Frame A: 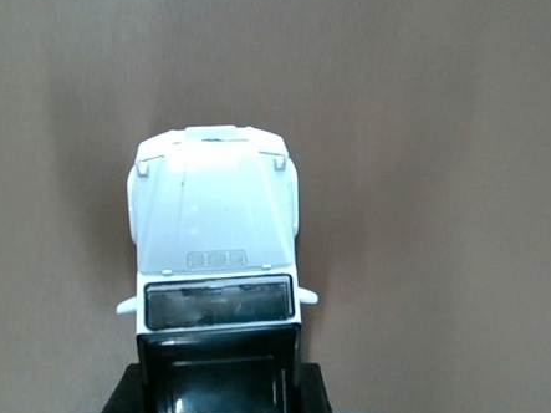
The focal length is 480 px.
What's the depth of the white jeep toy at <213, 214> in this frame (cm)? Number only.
13.2

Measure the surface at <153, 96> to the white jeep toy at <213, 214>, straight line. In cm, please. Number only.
4.9

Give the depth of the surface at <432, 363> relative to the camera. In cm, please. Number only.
18.3

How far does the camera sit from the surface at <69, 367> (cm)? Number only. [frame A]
16.5

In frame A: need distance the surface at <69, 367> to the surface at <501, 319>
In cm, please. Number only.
15.9

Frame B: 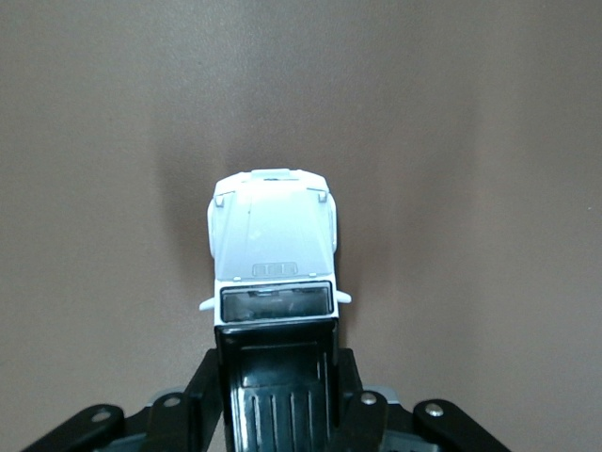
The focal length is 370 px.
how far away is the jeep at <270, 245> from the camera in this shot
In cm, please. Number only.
13.3

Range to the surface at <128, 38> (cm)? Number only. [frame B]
14.8

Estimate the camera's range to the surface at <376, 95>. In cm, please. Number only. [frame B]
15.7

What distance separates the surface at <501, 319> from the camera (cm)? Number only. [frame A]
18.4

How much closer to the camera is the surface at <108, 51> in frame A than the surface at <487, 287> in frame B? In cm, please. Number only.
2.4

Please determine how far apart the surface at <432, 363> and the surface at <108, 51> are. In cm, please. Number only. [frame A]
15.9

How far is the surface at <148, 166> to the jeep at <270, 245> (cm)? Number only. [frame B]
6.8

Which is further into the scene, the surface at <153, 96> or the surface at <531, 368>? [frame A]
surface at <531, 368>

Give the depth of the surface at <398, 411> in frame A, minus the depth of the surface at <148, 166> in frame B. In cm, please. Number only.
2.8

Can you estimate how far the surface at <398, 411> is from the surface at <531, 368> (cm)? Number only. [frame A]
5.4

